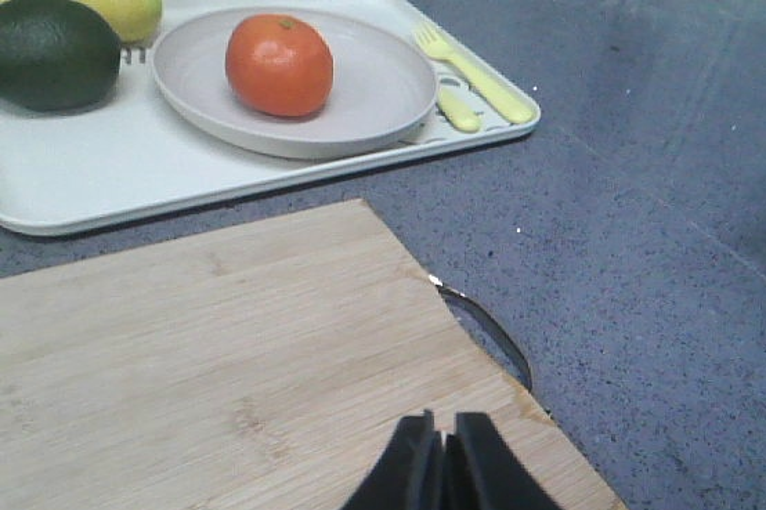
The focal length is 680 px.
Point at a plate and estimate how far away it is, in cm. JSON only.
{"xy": [382, 96], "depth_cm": 53.3}
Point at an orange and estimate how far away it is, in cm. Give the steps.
Pixel: (278, 58)
Opposite edges: (226, 65), (332, 65)
Size in the image = 332 - 226 = 106 px
Real size ≈ 6.9 cm
Depth = focal length * real size / size in the image = 680 * 6.9 / 106 = 44.3 cm
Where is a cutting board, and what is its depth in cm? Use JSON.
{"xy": [203, 387], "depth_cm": 29.1}
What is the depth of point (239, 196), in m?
0.41
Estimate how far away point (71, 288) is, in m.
0.32
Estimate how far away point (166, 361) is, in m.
0.30
